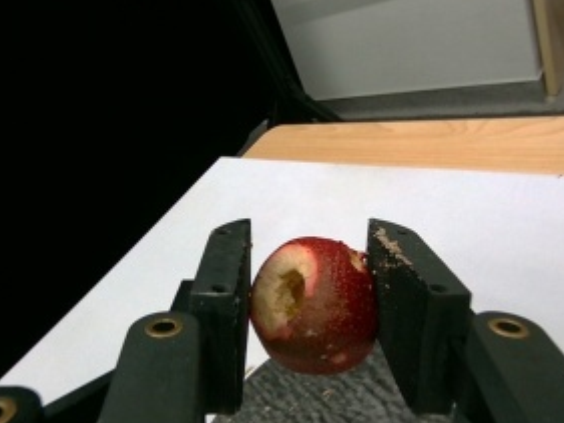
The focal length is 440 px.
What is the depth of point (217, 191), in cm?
53.2
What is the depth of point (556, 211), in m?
0.281
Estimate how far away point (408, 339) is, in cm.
7.6
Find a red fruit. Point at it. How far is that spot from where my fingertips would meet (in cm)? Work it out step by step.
Where the fingertips would meet: pixel (310, 243), depth ≈ 11.2 cm
Red fruit: pixel (314, 303), depth ≈ 8.3 cm
Ahead = object depth - fingertip depth = 8.3 - 11.2 = -2.9 cm
Right of the fingertips ≈ -0.2 cm
Down from the fingertips ≈ 1.0 cm
Total distance = sqrt(ahead^2 + right^2 + down^2) = sqrt((-2.9)^2 + (-0.2)^2 + 1.0^2) = 3.1 cm
